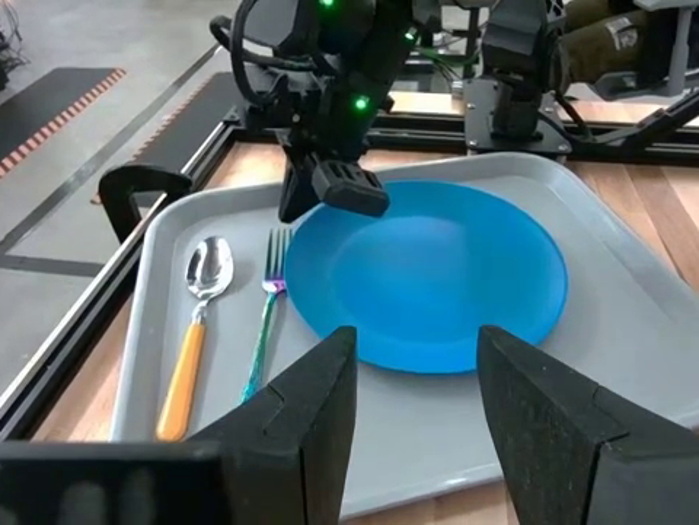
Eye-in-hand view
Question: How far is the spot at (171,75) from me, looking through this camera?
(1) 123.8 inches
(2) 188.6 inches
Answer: 1

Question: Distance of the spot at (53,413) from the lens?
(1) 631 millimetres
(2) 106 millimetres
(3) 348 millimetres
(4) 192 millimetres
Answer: 3

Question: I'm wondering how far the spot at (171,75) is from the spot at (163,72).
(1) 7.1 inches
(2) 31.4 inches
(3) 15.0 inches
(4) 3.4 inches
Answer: 4

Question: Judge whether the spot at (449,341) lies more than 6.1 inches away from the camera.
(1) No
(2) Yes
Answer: 2

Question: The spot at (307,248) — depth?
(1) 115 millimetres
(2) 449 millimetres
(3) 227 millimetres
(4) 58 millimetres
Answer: 2

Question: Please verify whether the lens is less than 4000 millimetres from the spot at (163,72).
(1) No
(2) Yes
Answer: 2

